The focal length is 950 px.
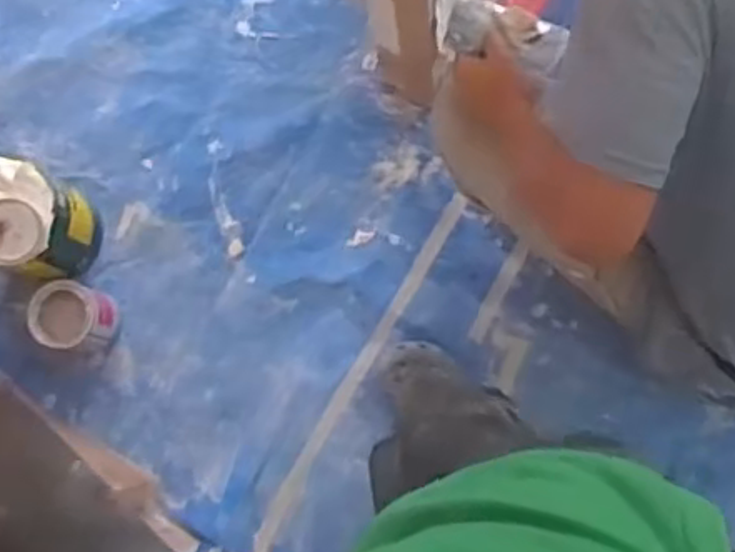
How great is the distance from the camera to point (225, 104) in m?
1.686

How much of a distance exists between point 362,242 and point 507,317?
0.273 meters

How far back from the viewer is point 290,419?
1555mm

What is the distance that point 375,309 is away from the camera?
1576 mm

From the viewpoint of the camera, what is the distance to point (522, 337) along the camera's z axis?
1558mm

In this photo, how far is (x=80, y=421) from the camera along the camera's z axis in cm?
160.9

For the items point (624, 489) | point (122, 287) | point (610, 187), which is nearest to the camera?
point (624, 489)

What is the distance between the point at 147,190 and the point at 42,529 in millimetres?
1286

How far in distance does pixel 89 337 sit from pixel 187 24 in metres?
0.592

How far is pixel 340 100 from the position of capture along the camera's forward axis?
1.707m

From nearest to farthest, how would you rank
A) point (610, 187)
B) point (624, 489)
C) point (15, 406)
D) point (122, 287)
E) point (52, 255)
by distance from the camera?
point (15, 406), point (624, 489), point (610, 187), point (52, 255), point (122, 287)

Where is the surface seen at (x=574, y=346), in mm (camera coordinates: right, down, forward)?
(332, 113, 1525)

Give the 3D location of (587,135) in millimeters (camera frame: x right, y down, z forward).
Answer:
(187, -119, 811)

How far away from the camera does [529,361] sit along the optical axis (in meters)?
1.547

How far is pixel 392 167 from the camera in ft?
5.310

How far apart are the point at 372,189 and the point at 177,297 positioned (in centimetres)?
38.2

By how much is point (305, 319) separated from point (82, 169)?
484 mm

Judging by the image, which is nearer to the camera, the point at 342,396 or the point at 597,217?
the point at 597,217

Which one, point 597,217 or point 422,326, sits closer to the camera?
point 597,217

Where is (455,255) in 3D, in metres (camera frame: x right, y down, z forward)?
(0.147, -0.033, 1.582)

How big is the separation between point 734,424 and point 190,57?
110.3cm

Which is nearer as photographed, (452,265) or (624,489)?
(624,489)

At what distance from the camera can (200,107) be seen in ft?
5.510
